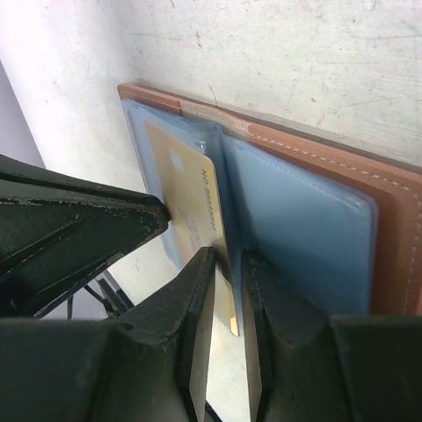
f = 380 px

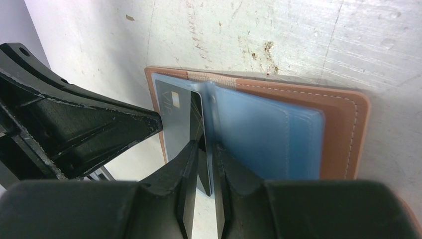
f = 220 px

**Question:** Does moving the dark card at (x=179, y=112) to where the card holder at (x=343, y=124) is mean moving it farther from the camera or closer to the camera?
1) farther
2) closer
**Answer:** 2

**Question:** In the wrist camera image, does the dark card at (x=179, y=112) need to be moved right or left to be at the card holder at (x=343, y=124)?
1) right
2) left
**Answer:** 1

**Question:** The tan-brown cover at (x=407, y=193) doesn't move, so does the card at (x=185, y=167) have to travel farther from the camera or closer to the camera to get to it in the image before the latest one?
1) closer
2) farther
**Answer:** 1

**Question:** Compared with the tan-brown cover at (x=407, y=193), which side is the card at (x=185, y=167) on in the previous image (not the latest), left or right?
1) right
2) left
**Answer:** 2

